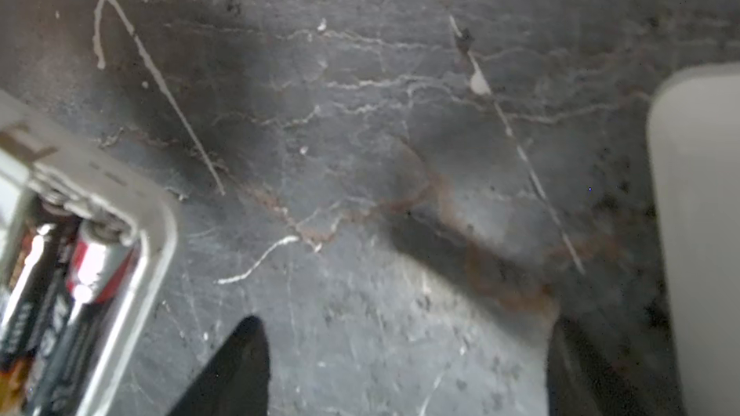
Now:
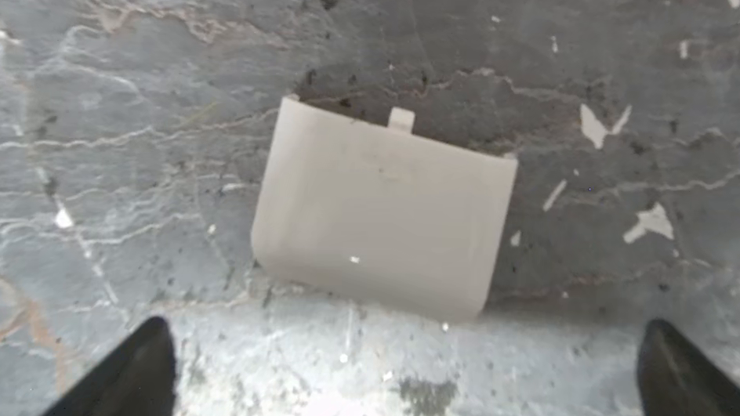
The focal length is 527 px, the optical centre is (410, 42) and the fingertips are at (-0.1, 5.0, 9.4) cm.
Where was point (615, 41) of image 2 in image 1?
out of view
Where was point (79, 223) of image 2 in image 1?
[499, 90]
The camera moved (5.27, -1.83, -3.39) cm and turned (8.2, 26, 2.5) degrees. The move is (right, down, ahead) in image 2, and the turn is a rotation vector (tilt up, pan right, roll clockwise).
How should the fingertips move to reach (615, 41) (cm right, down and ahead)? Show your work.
Match in image 1: out of view, so can't triangulate
Depth by eye: about 12.2 cm
Right of the camera = (x - centre x) * depth / focal length = (615 - 410) * 12.2 / 527 = 4.7 cm
Down from the camera = (y - centre y) * depth / focal length = (41 - 42) * 12.2 / 527 = 0.0 cm
Offset = (right, down, depth) - fingertips = (4.7, 0.0, 12.2) - (-0.1, 5.0, 9.4) = (4.8, -5.0, 2.8) cm
If I closed now, would that point be between the fingertips? no
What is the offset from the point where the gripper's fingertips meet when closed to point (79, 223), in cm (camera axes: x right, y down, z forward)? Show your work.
Match in image 1: (499, 90)
Lens distortion: small
Without the rotation = (499, 90) rotated by (-8.2, -26, -2.5) degrees = (258, 173)
Disparity in x = 258 - 79 = 179 px
Pixels from centre = 258 - 410 = -152 px
Depth = (focal length * move right - pixels from centre * move ahead) / disparity = (527 * 5.27 - (-152) * (-3.39)) / 179 = (2777.29 - 515.28) / 179 = 2262.01 / 179 = 12.6 cm
Right of the camera: about -7.9 cm
Down from the camera: about 4.1 cm
Offset = (right, down, depth) - fingertips = (-7.9, 4.1, 12.6) - (-0.1, 5.0, 9.4) = (-7.8, -0.9, 3.2) cm
If I closed now, would that point be between the fingertips? no
